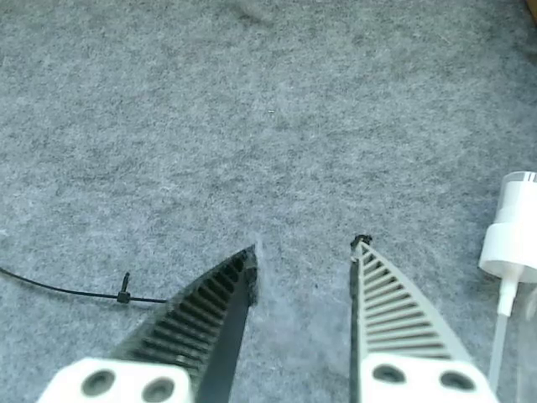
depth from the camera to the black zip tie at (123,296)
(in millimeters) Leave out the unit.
174
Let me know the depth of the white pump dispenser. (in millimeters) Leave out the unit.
143
